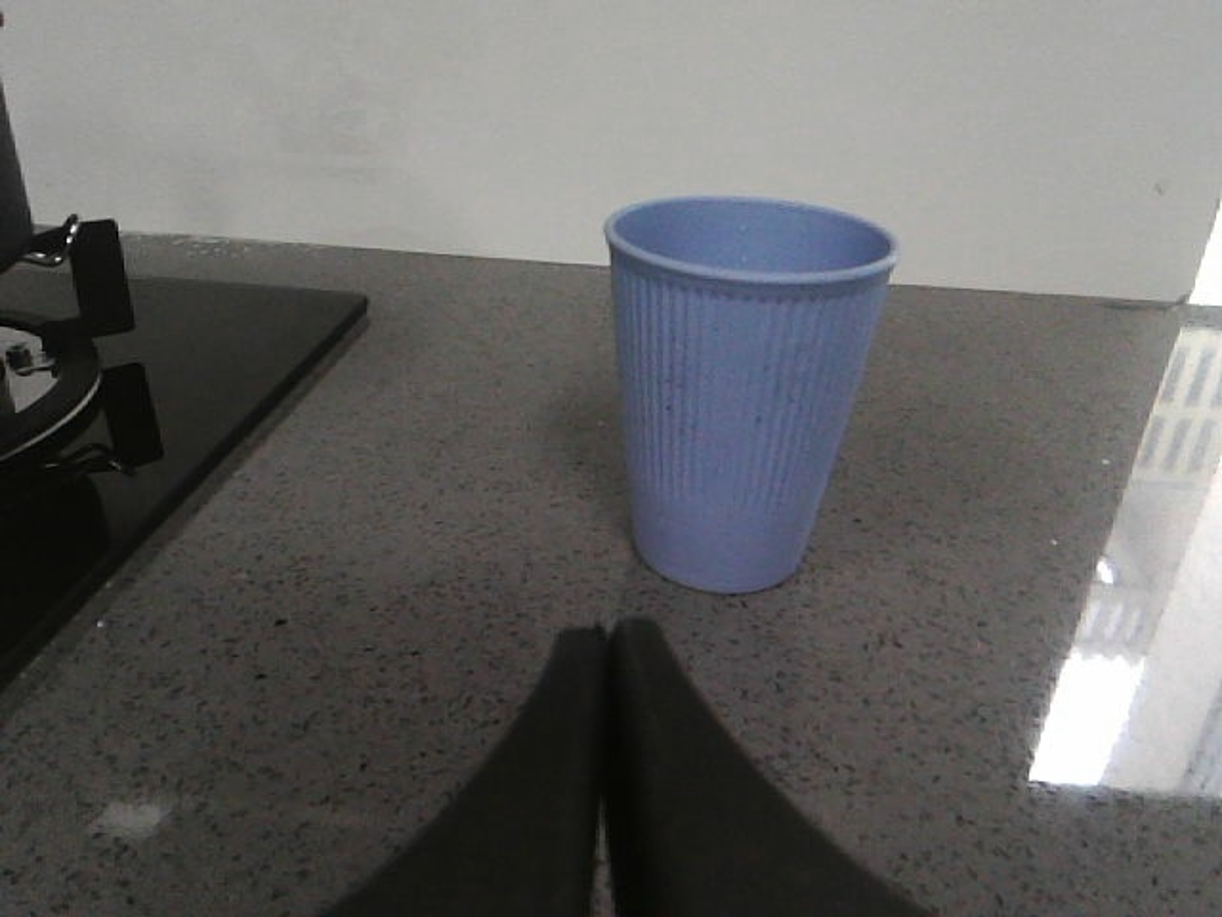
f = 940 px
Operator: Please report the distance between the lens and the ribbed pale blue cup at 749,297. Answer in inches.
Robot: 9 in.
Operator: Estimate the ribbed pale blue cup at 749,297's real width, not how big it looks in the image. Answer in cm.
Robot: 6 cm.
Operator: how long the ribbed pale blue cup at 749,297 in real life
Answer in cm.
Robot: 12 cm.
